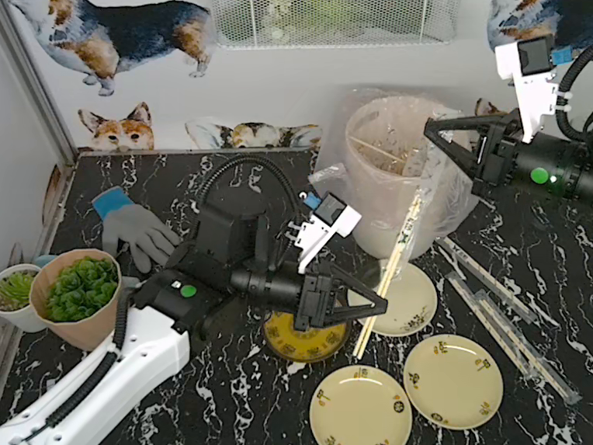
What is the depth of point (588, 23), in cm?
107.6
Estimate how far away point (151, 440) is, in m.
0.859
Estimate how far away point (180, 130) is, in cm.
125.8
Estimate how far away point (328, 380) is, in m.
0.901
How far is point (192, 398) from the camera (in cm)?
90.4
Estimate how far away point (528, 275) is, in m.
1.046
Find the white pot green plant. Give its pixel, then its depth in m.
(8, 289), 0.895 m
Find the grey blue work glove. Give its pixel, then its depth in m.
(121, 220), 1.137 m
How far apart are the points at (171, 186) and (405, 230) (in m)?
0.674
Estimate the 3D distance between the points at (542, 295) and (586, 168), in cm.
56.4
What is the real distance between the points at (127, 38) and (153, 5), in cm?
8.9
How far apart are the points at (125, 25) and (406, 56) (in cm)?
52.9
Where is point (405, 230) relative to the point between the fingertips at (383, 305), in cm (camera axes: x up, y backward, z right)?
8.6, 0.9, 2.3
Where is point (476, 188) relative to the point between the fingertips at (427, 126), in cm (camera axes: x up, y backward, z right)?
-6.6, 5.7, 3.6
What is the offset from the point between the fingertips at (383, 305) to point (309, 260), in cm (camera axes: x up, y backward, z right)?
5.4, 3.0, -8.4
